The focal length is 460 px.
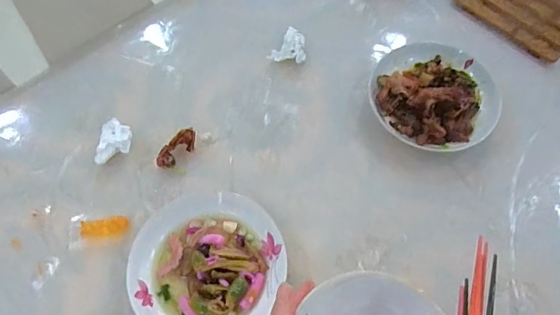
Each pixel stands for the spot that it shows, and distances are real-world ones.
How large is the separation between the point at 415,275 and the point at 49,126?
1.638 feet

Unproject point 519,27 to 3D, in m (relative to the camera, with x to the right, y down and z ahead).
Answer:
(0.350, -0.189, 0.665)

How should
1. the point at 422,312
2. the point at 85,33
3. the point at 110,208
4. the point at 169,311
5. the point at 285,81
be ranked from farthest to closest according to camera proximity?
1. the point at 85,33
2. the point at 285,81
3. the point at 110,208
4. the point at 169,311
5. the point at 422,312

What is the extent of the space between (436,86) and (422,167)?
4.23 inches

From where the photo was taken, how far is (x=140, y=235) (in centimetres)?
50.9

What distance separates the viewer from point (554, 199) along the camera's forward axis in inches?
21.82

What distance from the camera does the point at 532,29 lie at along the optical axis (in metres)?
0.665

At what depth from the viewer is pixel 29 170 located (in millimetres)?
575

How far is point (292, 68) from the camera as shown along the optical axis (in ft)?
2.108

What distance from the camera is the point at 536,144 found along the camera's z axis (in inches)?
23.21

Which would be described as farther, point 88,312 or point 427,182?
point 427,182

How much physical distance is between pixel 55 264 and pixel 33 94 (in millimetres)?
249

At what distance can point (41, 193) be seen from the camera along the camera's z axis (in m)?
0.564

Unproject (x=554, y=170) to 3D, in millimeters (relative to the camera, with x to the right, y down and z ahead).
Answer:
(345, 17, 573)

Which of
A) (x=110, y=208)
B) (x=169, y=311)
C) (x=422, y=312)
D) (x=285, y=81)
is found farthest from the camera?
(x=285, y=81)

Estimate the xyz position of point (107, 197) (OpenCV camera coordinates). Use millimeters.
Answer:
(-214, 49, 566)

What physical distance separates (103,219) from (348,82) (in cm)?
36.7

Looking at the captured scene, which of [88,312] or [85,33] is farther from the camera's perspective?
[85,33]

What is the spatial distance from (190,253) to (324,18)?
400 millimetres

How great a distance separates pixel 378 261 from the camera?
0.526 metres

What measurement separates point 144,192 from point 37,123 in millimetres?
181

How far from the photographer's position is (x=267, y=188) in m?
0.568

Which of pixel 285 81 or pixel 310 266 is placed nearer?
pixel 310 266
